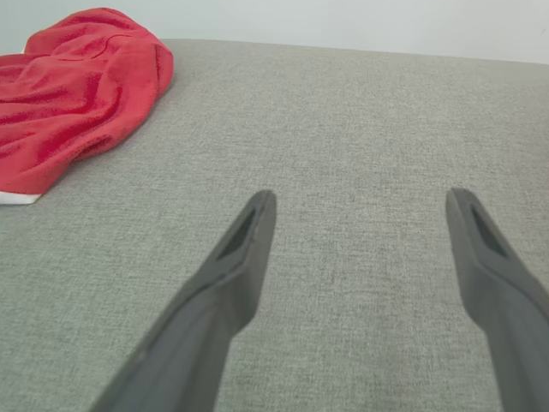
Question: Estimate the distance that separates the spot at pixel (144, 211) and the spot at pixel (475, 26). Answer in cm.
Answer: ~55.1 cm

Question: When you look at this photo, can you tell me which of the two, the spot at pixel (355, 214) or the spot at pixel (475, 26), is positioned farther away from the camera that took it?
Answer: the spot at pixel (475, 26)

Question: camera to the spot at pixel (144, 211) longer than camera to the spot at pixel (13, 352)? Write 1 for yes and 0 for no.
Answer: 1

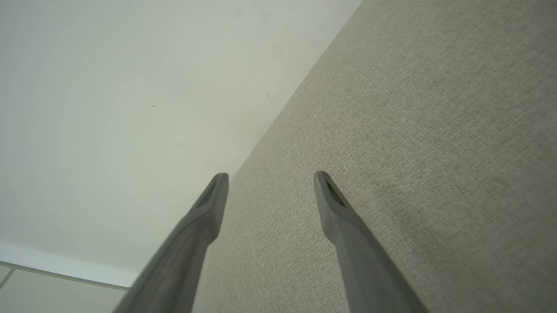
Question: Estimate the distance that separates the spot at pixel (447, 21) and the spot at pixel (266, 15). Answer in cm.
Answer: ~41.3 cm

Question: When you look at this photo, can you tell me which of the two, the spot at pixel (266, 15) or the spot at pixel (270, 109), is positioned farther away from the camera that took it?
Answer: the spot at pixel (270, 109)

Question: camera to the spot at pixel (217, 80) longer than camera to the spot at pixel (106, 248)? Write 1 for yes and 0 for no.
Answer: 0

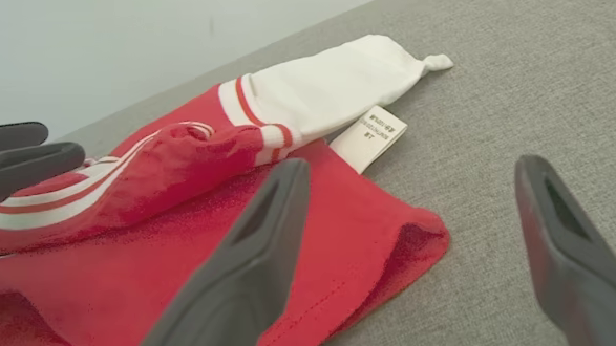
Question: Estimate the distance that separates the spot at pixel (320, 161) and the spot at pixel (398, 157). Answer in cm.
Answer: ~3.7 cm

Question: When you look at this photo, can you tell me which of the two, the spot at pixel (431, 134) or the spot at pixel (346, 51), is positioned farther away from the camera that took it?
Answer: the spot at pixel (346, 51)

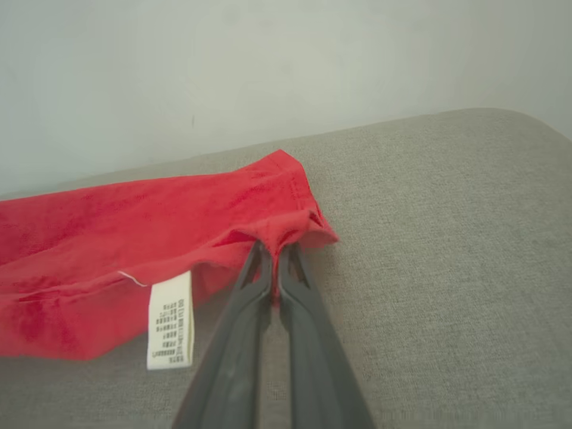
Question: Estimate the distance that separates the spot at pixel (525, 204) and the spot at pixel (406, 192). Answer in cm.
Answer: ~9.7 cm

Question: When you look at this photo, can you tell me which of the two, the spot at pixel (538, 164) or the spot at pixel (162, 134), is positioned farther away from the camera that took it?
Answer: the spot at pixel (162, 134)

